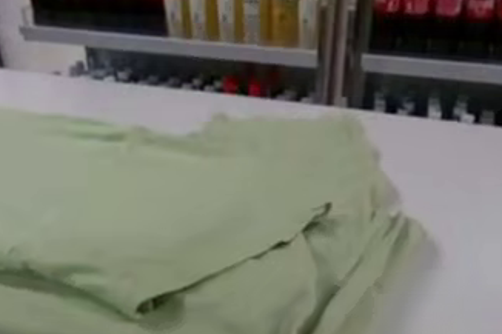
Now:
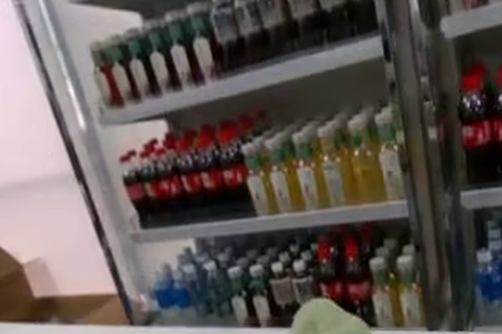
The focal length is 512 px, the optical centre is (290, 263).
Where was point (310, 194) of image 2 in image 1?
[226, 25]
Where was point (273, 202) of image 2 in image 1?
[187, 25]
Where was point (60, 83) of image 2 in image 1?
out of view
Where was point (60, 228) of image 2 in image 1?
out of view
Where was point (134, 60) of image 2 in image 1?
out of view
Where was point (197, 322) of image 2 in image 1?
hidden
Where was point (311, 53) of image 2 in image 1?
out of view
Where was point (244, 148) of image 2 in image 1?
out of view
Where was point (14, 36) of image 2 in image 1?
out of view
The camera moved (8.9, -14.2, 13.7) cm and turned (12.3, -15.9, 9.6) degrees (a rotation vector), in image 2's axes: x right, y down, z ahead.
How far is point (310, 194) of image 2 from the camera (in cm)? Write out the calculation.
Same point in image 1: (226, 25)
Lens distortion: small
Without the rotation = (226, 25) rotated by (-12.3, 15.9, -9.6) degrees = (341, 150)
Shift in y = 150 − 194 = -44 px
Pixels from centre = 150 − 263 = -113 px
Depth = (focal length × move down − pixels from centre × move ahead) / shift = (512 × (-14.2) − (-113) × 13.7) / (-44) = (-7270.4 − (-1548.1)) / (-44) = -5722.3 / (-44) = 130.1 cm
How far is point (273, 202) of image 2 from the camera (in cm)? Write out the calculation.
Same point in image 1: (187, 25)
Lens distortion: small
Without the rotation = (187, 25) rotated by (-12.3, 15.9, -9.6) degrees = (306, 159)
Shift in y = 159 − 202 = -43 px
Pixels from centre = 159 − 263 = -104 px
Depth = (focal length × move down − pixels from centre × move ahead) / shift = (512 × (-14.2) − (-104) × 13.7) / (-43) = (-7270.4 − (-1424.8)) / (-43) = -5845.6 / (-43) = 135.9 cm
